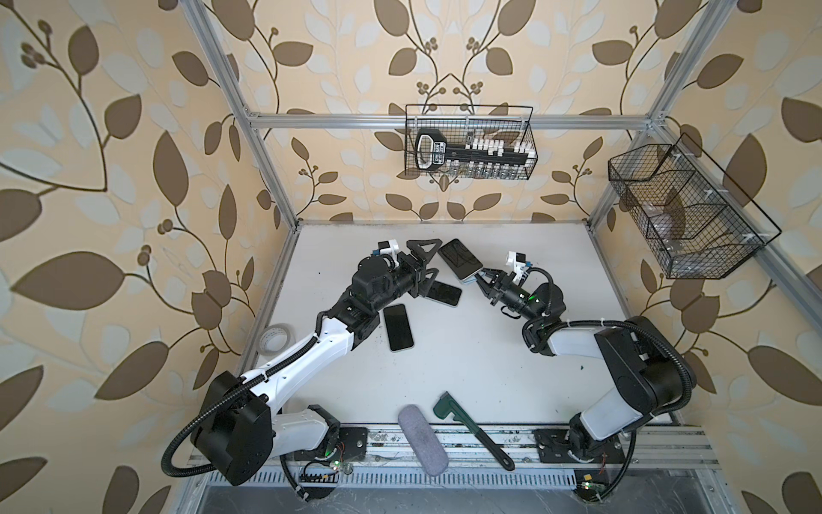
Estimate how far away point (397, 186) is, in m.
1.133
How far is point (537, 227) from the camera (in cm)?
122.0
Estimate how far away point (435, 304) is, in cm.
100.1
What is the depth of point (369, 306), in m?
0.597
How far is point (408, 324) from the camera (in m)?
0.948
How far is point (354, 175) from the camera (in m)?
1.101
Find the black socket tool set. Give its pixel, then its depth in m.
(475, 157), 0.850 m
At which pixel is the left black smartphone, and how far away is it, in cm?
(399, 331), 93.1 cm
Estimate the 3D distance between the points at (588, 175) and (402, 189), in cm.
65.0
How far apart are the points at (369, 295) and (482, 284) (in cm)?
31.0
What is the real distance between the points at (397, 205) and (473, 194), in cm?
29.0
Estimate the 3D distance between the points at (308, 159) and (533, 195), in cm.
80.8
